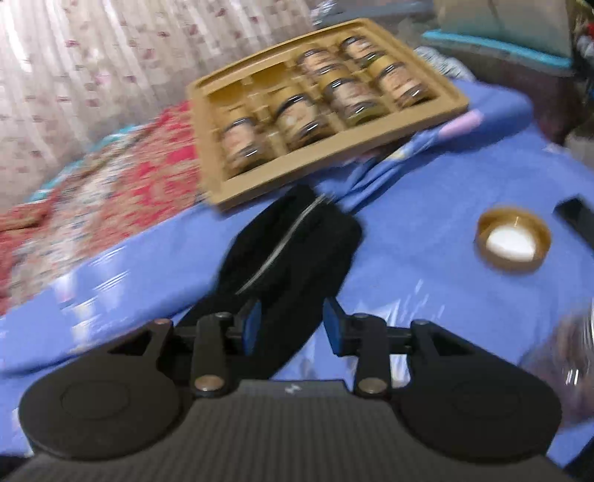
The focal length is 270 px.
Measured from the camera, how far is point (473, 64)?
367mm

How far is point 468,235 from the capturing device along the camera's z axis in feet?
0.844

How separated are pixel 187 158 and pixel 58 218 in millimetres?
519

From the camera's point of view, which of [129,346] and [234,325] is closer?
[129,346]

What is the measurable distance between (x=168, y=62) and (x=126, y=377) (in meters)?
1.243

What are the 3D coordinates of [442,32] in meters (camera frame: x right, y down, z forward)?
(0.322, -0.436, 0.394)

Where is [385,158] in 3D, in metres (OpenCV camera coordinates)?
(0.131, -0.111, 0.353)

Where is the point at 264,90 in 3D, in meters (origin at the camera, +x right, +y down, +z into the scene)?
(-0.052, -0.315, 0.526)

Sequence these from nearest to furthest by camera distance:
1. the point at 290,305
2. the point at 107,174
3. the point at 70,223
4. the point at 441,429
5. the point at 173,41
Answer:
1. the point at 441,429
2. the point at 290,305
3. the point at 70,223
4. the point at 107,174
5. the point at 173,41

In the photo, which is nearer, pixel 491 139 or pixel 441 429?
pixel 441 429

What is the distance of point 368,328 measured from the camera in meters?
0.087

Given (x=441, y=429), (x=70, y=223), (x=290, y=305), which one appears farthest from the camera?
(x=70, y=223)

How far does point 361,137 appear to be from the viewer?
0.344 meters

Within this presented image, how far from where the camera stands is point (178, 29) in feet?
2.711

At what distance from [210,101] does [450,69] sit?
0.534m

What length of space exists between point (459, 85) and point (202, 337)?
54.6 centimetres

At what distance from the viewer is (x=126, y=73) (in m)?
0.860

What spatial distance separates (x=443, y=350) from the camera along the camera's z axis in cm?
7.2

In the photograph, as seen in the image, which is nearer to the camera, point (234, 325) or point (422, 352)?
point (422, 352)

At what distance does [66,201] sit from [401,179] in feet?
3.516

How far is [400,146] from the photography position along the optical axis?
0.352 m

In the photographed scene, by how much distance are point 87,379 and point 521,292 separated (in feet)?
1.000

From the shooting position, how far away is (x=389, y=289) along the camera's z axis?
0.845 feet
